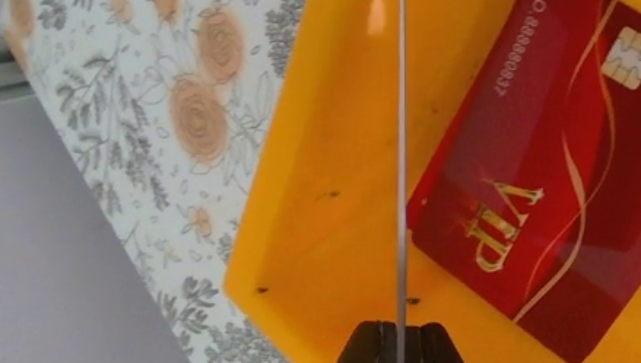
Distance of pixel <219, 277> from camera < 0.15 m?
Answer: no
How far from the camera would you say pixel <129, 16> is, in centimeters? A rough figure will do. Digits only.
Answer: 30
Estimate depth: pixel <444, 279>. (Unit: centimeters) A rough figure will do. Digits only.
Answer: 17
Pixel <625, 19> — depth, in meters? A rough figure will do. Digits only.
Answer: 0.12
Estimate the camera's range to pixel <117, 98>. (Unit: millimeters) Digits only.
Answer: 330
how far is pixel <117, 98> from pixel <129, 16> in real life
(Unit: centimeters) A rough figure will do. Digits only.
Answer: 5
